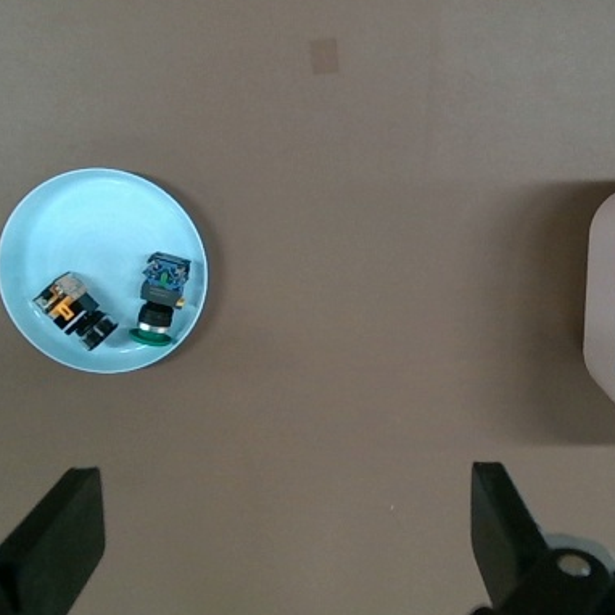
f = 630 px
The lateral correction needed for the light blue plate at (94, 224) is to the left.
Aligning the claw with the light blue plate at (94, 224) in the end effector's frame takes 0.201 meters left and 0.042 meters up.
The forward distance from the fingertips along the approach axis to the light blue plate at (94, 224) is 0.395 meters.
